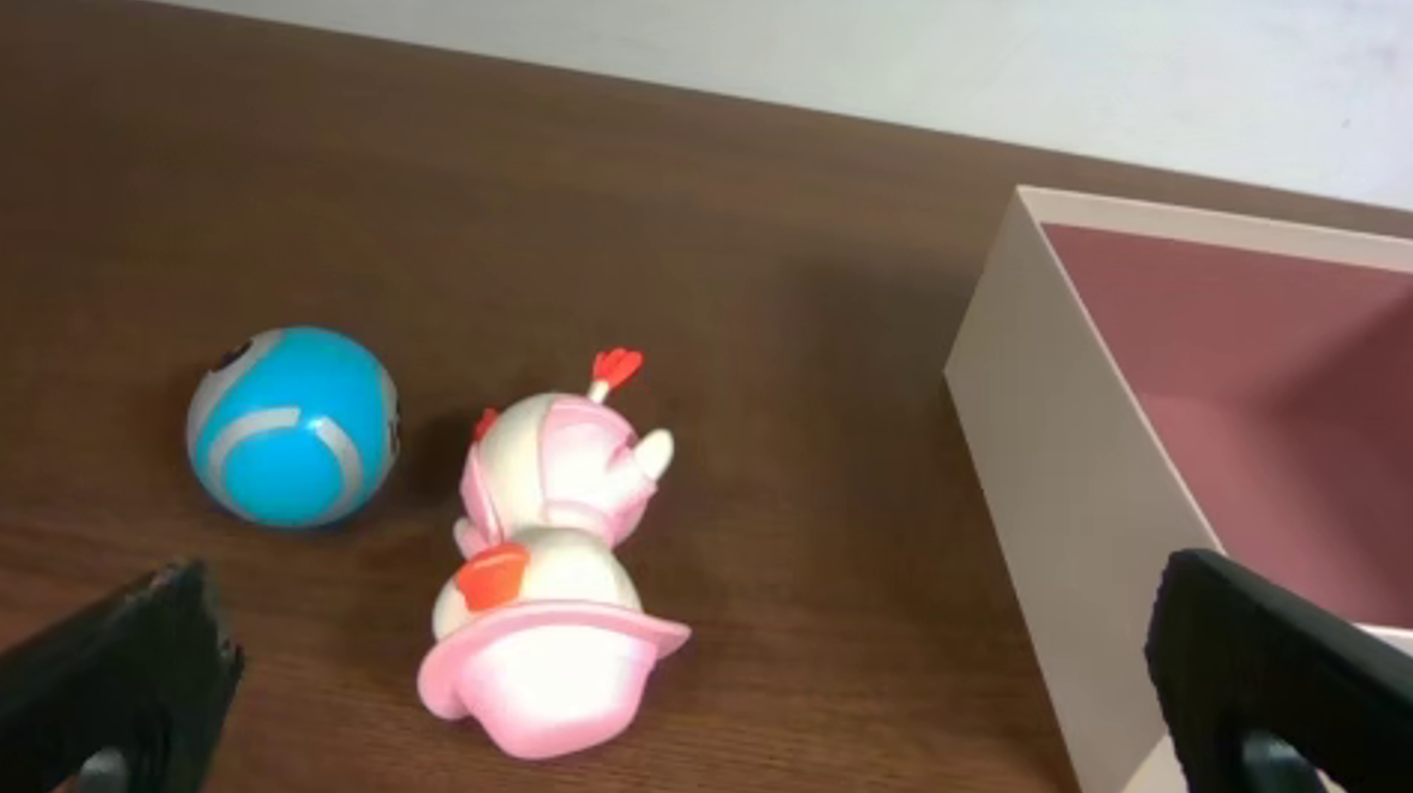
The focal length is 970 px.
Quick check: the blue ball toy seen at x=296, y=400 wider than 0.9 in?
Yes

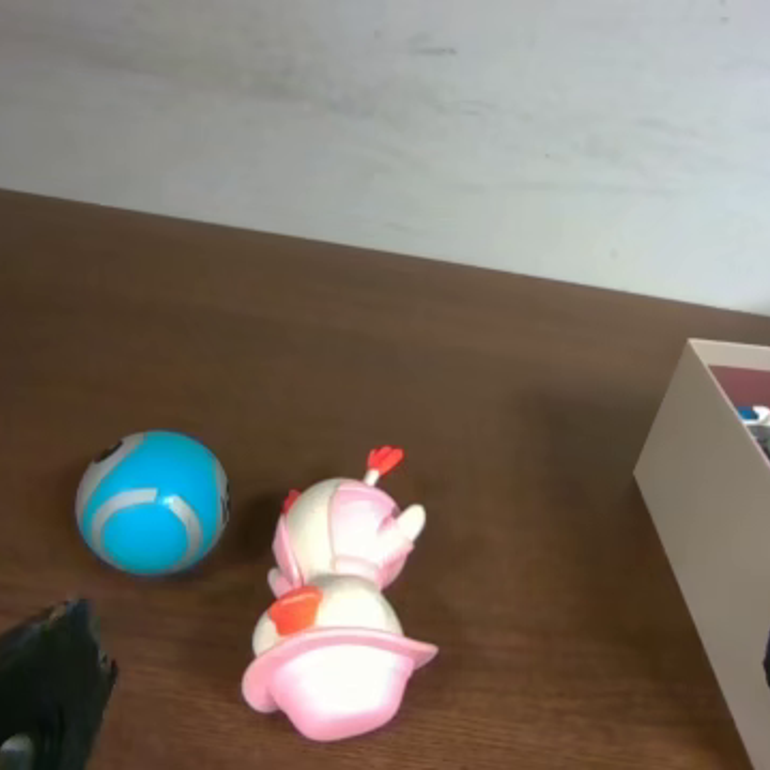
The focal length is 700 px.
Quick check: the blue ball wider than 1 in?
Yes

